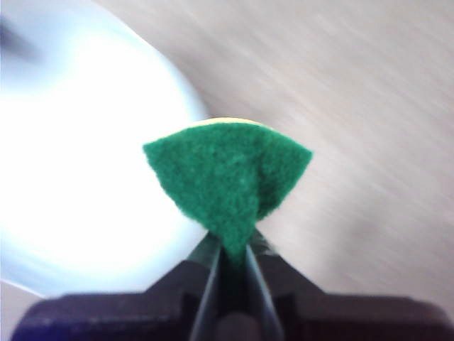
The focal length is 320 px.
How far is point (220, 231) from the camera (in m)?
0.118
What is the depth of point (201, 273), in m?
0.090
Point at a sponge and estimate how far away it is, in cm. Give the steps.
Pixel: (228, 170)
Edge pixels: (167, 136), (273, 208)
Apparent size = √((273 - 167)² + (208 - 136)²) = 128 px
True size ≈ 5.1 cm
Depth = focal length · true size / apparent size = 320 · 5.1 / 128 = 12.8 cm
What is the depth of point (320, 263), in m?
0.306
